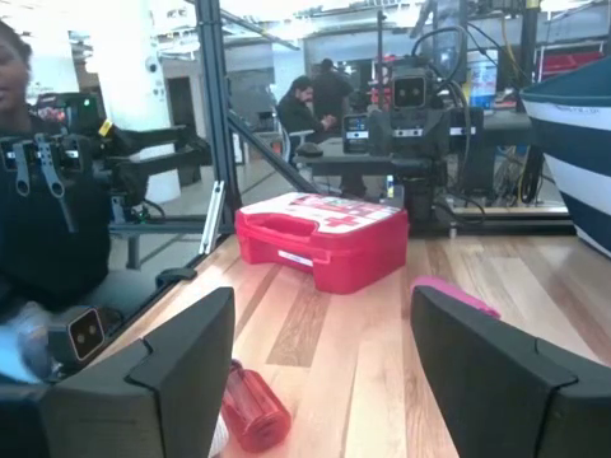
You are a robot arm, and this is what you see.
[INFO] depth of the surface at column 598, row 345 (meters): 0.42
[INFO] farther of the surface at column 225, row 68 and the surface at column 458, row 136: surface at column 225, row 68
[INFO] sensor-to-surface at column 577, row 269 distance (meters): 0.58
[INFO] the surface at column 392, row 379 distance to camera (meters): 0.38
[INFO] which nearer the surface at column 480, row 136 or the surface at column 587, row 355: surface at column 587, row 355
